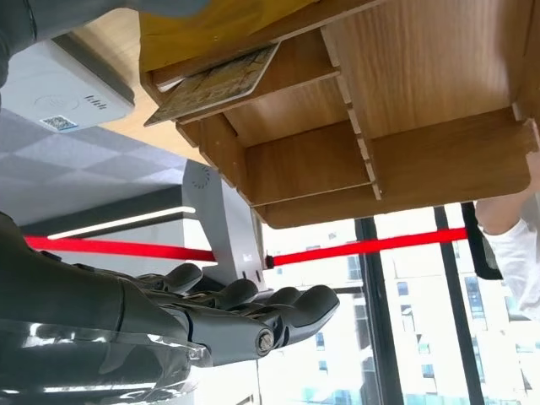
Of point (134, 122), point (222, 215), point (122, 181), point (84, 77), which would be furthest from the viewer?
point (122, 181)

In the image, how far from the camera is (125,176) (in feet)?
9.491

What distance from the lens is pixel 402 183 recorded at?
272mm

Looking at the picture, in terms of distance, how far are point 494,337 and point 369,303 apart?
1.008 meters

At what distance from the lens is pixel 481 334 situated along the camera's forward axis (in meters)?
3.227

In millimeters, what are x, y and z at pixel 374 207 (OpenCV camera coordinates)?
(76, 4, 277)

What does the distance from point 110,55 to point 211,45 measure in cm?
12.4

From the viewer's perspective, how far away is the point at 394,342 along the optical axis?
344.1cm

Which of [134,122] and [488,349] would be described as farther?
[488,349]

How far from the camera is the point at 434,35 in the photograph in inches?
8.45

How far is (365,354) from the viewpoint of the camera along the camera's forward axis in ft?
11.670

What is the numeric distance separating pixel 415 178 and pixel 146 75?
19.4cm

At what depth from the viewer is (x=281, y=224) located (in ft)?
0.994

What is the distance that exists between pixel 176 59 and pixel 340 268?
3.734 metres

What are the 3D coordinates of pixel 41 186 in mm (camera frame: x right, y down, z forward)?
(-1903, -131, 2862)

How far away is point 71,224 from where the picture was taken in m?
3.796

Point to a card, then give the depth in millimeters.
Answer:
(215, 84), 161 millimeters

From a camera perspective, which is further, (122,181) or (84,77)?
(122,181)
